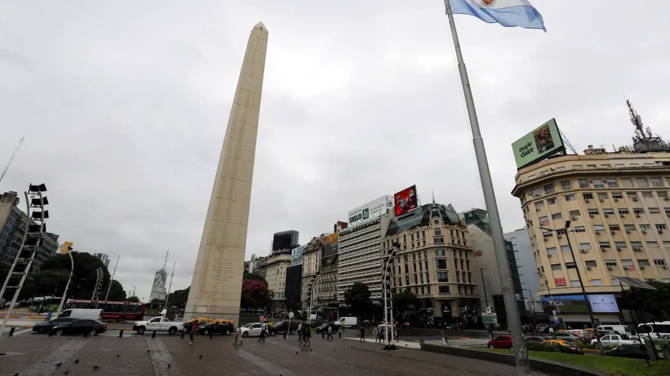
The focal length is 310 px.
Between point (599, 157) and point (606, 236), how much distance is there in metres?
13.8

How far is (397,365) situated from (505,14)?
50.0ft

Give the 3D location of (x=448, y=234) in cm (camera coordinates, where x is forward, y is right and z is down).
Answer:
(7594, 2743, 1134)

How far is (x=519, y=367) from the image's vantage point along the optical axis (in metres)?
5.47

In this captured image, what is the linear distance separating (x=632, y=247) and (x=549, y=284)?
12.3 m

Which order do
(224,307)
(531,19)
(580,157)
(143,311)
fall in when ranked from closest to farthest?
(531,19), (224,307), (143,311), (580,157)

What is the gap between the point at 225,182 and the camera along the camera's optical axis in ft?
101

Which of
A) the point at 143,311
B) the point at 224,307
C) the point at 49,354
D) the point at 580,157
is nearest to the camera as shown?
the point at 49,354

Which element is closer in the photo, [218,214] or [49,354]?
[49,354]

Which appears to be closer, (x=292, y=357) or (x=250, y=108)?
(x=292, y=357)

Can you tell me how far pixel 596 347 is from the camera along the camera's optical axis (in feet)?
75.8

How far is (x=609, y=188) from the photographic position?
50.3 m

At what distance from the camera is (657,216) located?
4806cm

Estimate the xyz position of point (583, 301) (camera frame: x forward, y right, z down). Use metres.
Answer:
(44.38, 35.00, 15.99)

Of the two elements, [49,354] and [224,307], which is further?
[224,307]

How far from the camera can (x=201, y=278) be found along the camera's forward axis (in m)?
27.9

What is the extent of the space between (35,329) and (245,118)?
24566mm

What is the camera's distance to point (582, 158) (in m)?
52.7

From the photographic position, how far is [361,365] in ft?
49.0

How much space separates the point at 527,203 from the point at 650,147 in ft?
89.1

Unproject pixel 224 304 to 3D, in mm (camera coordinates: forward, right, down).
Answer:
(28984, -10200, 10714)

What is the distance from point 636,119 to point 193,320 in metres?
84.1

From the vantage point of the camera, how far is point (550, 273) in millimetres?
49000
